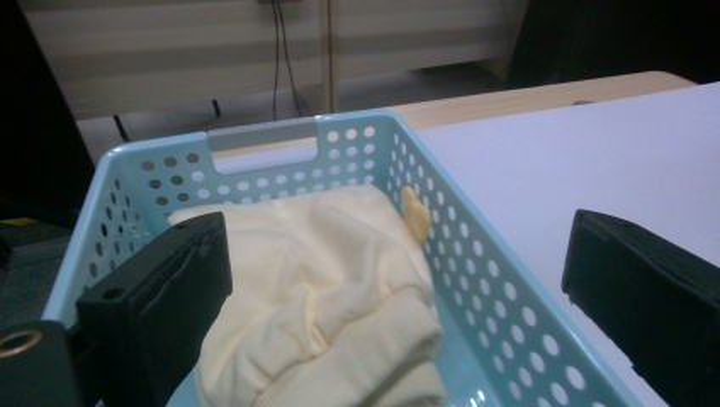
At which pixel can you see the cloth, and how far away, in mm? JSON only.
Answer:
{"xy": [325, 297], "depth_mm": 196}

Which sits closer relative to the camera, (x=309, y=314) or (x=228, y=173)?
(x=309, y=314)

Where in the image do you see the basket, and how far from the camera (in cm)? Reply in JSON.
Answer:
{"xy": [476, 280], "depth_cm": 21.1}

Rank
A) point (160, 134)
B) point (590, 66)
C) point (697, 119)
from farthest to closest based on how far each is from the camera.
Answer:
point (160, 134) → point (590, 66) → point (697, 119)

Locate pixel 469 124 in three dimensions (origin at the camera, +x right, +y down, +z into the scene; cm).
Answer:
(13.5, -9.5, 44.9)

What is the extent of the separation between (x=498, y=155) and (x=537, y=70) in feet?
4.42

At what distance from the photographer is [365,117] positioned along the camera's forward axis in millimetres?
287

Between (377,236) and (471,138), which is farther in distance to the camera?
(471,138)

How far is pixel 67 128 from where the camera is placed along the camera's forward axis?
95.4cm

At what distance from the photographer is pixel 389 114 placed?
290mm

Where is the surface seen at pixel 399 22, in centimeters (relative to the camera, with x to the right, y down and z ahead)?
(16.5, -72.3, 147.0)

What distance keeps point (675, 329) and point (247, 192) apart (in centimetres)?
27.2

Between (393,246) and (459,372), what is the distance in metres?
0.09

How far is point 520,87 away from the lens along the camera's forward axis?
5.220 ft

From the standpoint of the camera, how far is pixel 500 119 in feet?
1.51

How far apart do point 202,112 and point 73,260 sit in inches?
65.09

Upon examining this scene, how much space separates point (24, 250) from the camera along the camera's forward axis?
1.13 metres

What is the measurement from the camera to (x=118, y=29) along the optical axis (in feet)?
3.65

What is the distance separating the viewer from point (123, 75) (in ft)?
3.90
